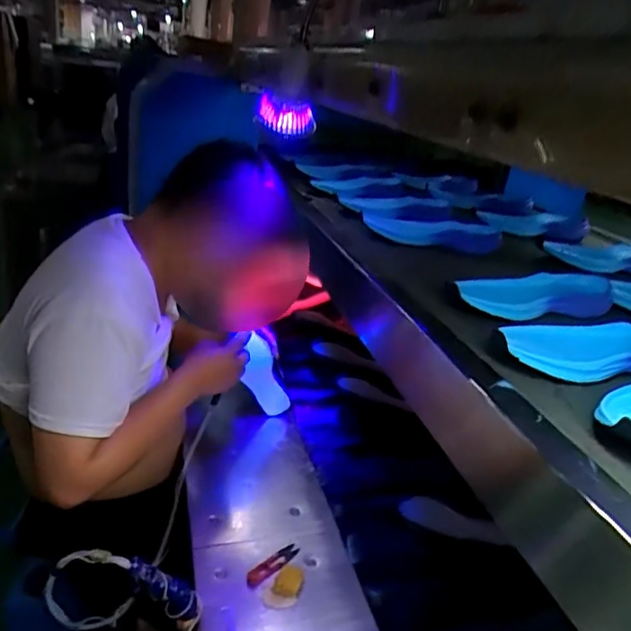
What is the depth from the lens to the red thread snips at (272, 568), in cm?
85.8
